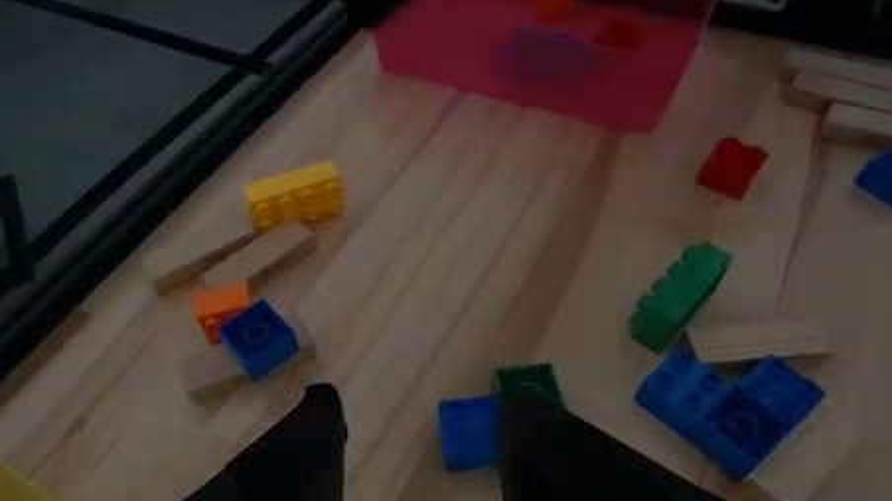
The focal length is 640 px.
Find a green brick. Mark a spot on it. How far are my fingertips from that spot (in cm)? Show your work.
Where the fingertips would meet: at (426, 421), depth: about 11.0 cm
Green brick: at (668, 306), depth: about 34.5 cm
Forward = object depth - fingertip depth = 34.5 - 11.0 = 23.5 cm
Right of the fingertips: about 15.3 cm
Down from the fingertips: about -2.1 cm
Total distance = sqrt(forward^2 + right^2 + down^2) = sqrt(23.5^2 + 15.3^2 + (-2.1)^2) = 28.1 cm
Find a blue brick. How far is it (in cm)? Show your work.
Location: (259, 336)
Edge pixels: (241, 313), (279, 365)
Apparent size = sqrt((279 - 241)^2 + (365 - 313)^2) = 64 px
Actual size: about 3.7 cm
Distance from the camera = focal length * actual size / apparent size = 640 * 3.7 / 64 = 37.0 cm
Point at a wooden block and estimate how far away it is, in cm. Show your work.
Location: (733, 342)
Edge pixels: (692, 345), (826, 334)
Apparent size = sqrt((826 - 692)^2 + (345 - 334)^2) = 134 px
Actual size: about 7.3 cm
Distance from the camera = focal length * actual size / apparent size = 640 * 7.3 / 134 = 34.9 cm
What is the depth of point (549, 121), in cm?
49.3
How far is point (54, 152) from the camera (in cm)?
189.0
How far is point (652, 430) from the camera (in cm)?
33.7
